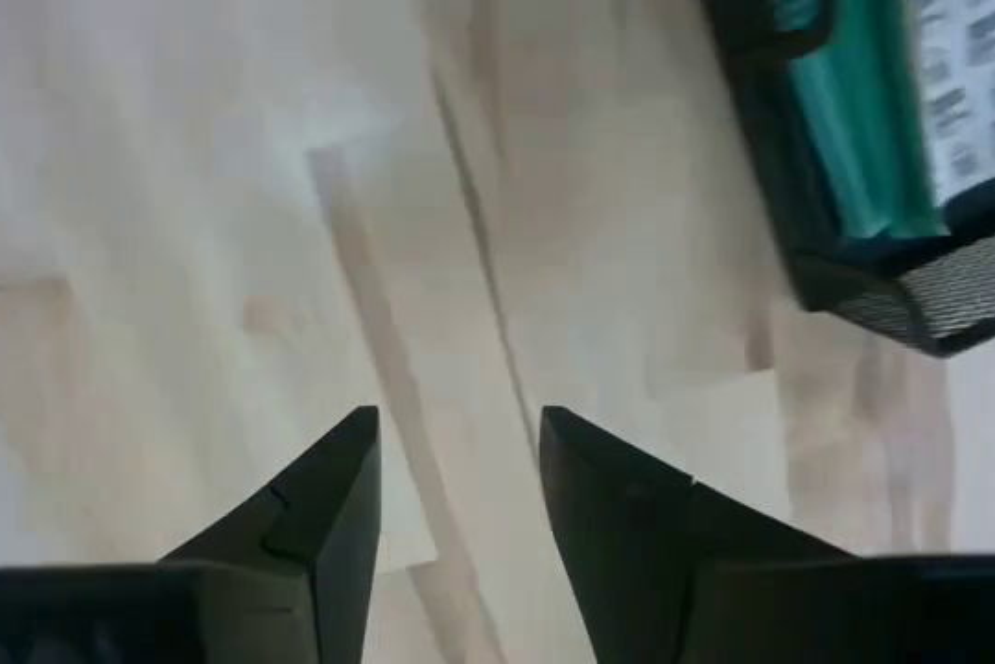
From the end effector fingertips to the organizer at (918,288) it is 13.2 cm.
